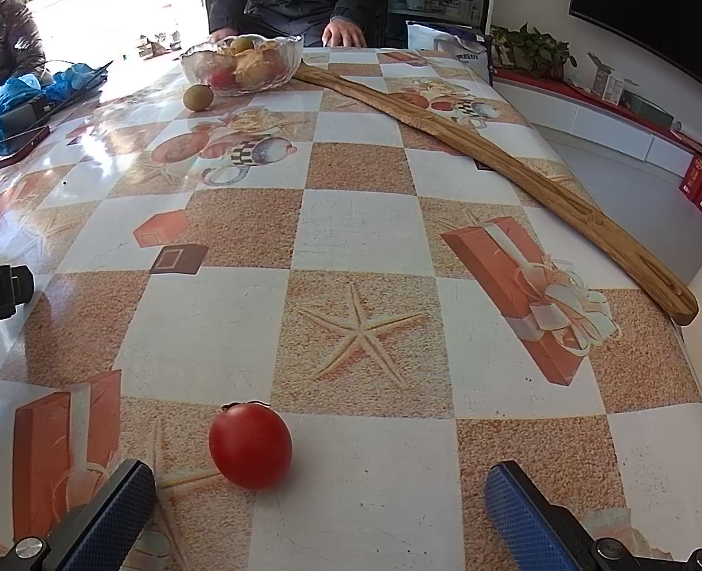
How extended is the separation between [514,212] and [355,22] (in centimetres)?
96.9

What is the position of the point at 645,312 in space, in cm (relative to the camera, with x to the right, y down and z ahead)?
(14.6, 0.7, 15.8)

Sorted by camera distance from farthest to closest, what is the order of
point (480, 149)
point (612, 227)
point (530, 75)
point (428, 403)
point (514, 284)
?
point (530, 75)
point (480, 149)
point (612, 227)
point (514, 284)
point (428, 403)

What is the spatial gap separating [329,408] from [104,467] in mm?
78

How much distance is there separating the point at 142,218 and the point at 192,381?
0.115m

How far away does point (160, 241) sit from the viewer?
180 mm

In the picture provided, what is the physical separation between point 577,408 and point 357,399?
0.083 metres

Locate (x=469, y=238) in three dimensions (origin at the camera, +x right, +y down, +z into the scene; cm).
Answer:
(5.8, -2.4, 19.1)

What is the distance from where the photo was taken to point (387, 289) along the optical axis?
0.162 m

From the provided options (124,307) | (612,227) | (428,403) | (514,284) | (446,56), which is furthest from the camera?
(446,56)

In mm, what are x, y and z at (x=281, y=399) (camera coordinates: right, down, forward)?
(-23, 37, 124)

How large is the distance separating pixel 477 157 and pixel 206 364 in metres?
0.209

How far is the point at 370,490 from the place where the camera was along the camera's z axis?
0.104m

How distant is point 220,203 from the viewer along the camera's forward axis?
20.2 centimetres

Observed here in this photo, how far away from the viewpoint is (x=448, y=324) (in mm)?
151

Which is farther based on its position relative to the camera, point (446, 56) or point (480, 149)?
point (446, 56)

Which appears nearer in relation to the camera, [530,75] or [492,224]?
[492,224]

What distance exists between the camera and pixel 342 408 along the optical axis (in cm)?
12.3

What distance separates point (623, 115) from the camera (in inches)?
62.68

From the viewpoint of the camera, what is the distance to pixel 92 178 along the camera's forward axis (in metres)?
0.233

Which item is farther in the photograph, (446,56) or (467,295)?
(446,56)

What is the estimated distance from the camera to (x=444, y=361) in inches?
5.44
